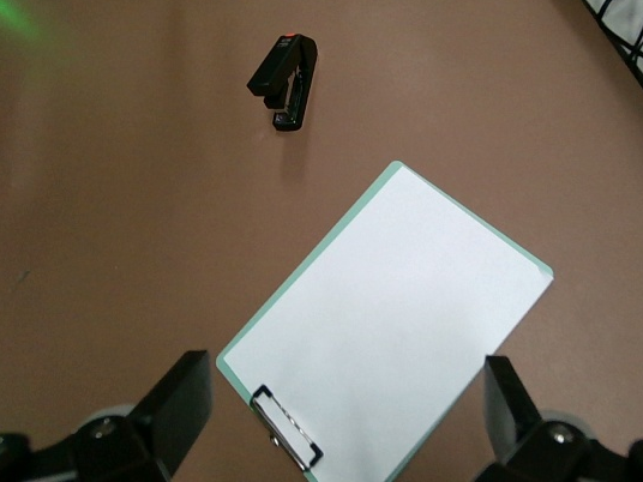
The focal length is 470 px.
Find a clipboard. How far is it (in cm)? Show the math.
Pixel: (385, 326)
Edges: (285, 443), (470, 213)
Apparent span = √((470 - 285)² + (443 - 213)²) = 295 px
True span ≈ 30.0 cm
Distance = focal length · true span / apparent span = 470 · 30.0 / 295 = 47.8 cm
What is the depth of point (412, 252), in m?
0.506
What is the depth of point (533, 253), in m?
0.476
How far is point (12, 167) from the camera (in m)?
0.720
